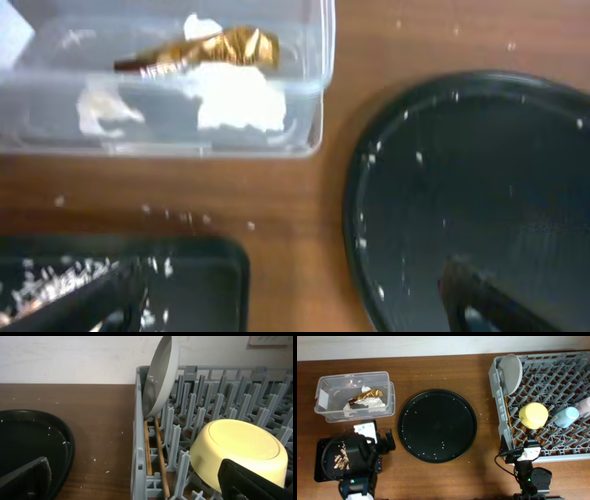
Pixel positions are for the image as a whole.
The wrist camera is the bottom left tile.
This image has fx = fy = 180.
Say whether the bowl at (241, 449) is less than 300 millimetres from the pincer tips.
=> Yes
